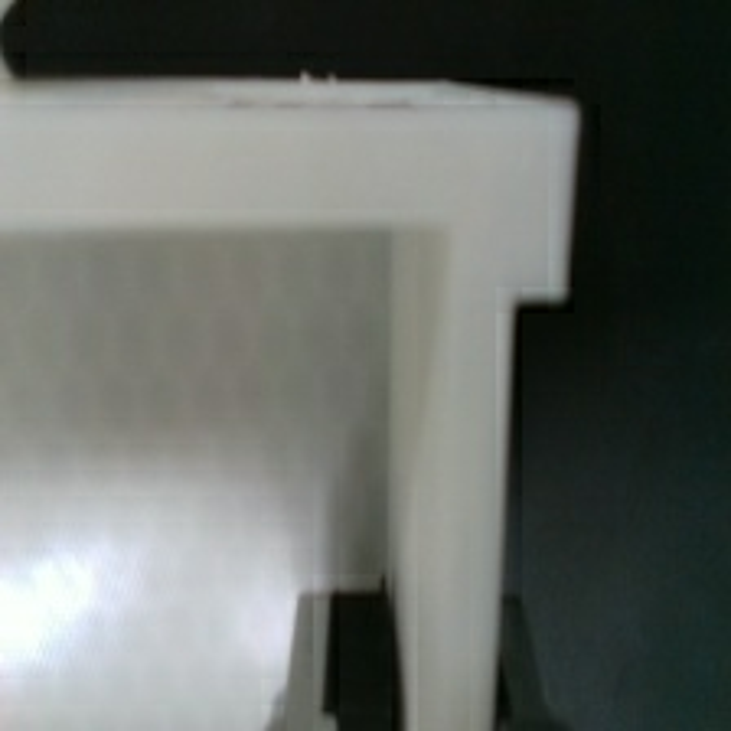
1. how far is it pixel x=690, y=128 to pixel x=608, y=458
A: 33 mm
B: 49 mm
A
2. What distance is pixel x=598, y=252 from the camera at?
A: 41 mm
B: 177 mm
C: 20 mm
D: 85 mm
D
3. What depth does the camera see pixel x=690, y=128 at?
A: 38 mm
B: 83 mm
B
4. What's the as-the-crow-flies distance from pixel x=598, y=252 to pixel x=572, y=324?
8 mm.
